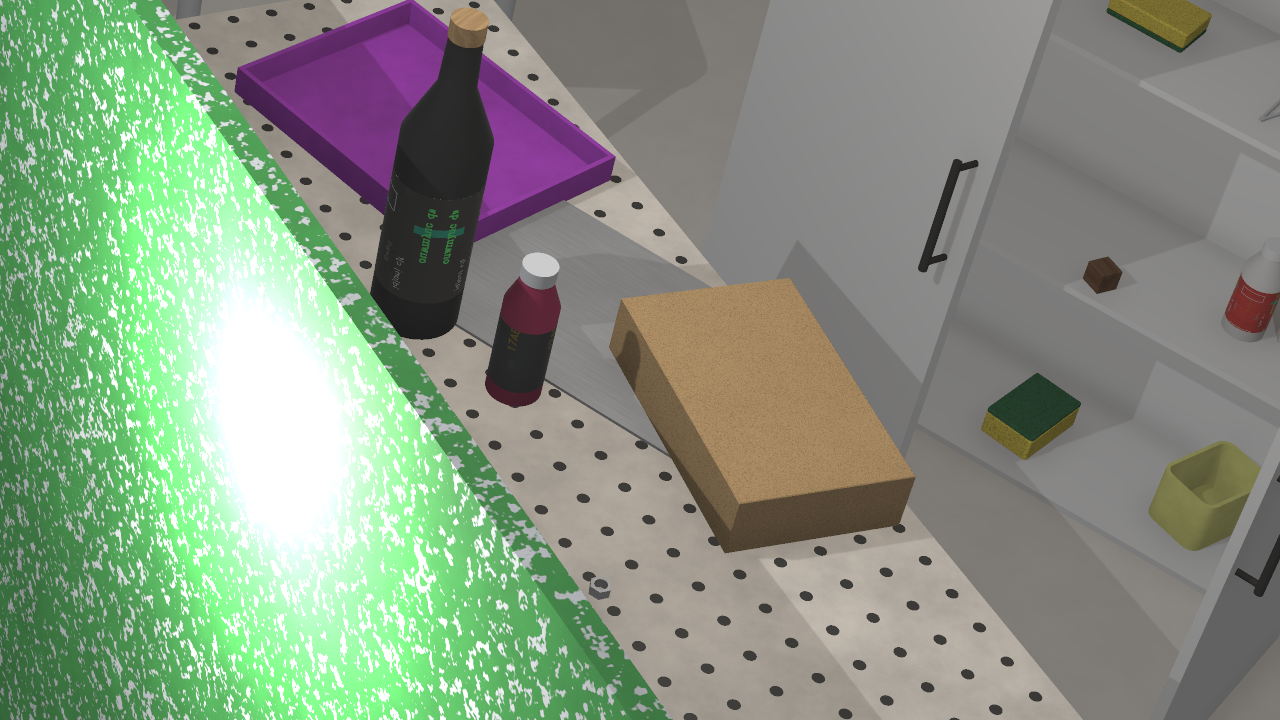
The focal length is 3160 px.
The camera sees the box at (760, 414) at a depth of 2.5 m.
Measured from the camera, the tray at (377, 85) is 2.9 m away.
Between pixel (1028, 29) and pixel (905, 552), the one that lies farther from the camera is pixel (1028, 29).
